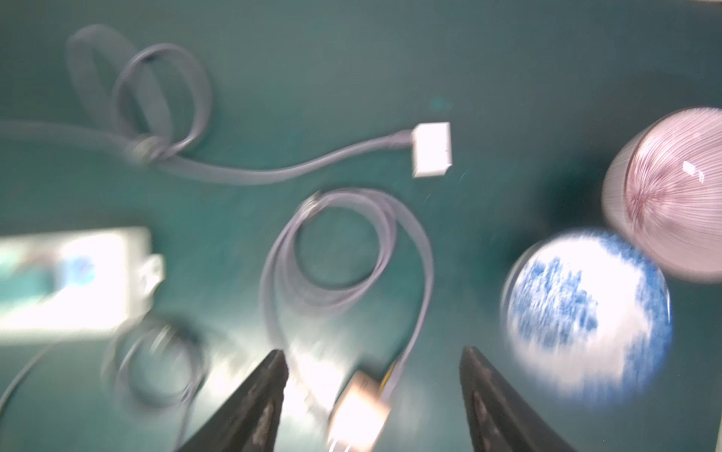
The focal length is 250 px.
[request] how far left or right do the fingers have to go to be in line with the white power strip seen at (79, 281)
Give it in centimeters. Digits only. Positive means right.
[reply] -27.2
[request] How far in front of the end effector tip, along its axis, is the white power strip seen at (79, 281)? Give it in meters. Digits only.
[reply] 0.121
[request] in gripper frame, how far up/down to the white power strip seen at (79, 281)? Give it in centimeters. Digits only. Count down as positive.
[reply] 6.4
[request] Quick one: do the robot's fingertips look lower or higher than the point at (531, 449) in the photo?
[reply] higher
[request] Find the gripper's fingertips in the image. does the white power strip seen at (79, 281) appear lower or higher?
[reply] higher
